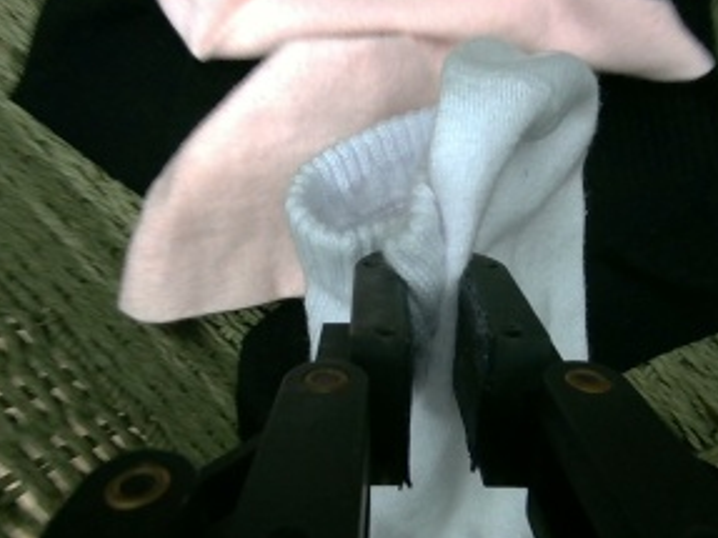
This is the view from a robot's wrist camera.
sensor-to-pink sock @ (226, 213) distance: 15.6cm
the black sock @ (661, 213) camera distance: 16.0cm
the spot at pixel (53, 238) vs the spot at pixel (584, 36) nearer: The spot at pixel (584, 36)
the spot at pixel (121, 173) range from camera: 18.4cm
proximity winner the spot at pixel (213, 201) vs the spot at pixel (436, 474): The spot at pixel (436, 474)
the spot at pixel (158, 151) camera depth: 17.8cm
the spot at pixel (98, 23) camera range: 17.4cm
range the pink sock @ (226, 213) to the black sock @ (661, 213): 12.9cm
